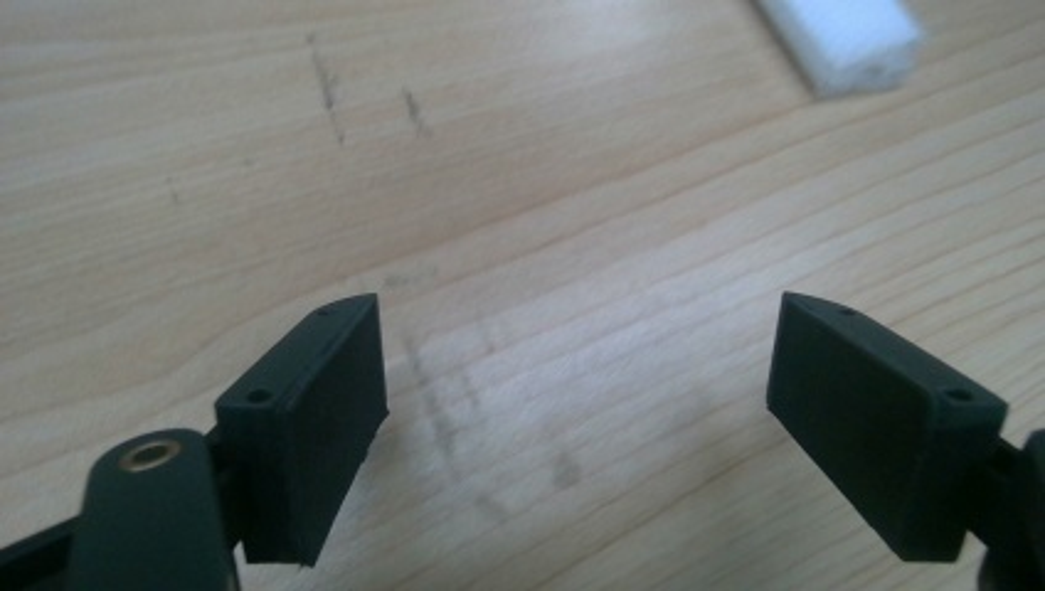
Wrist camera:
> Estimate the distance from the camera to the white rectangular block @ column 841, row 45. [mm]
The white rectangular block @ column 841, row 45 sits about 151 mm away.
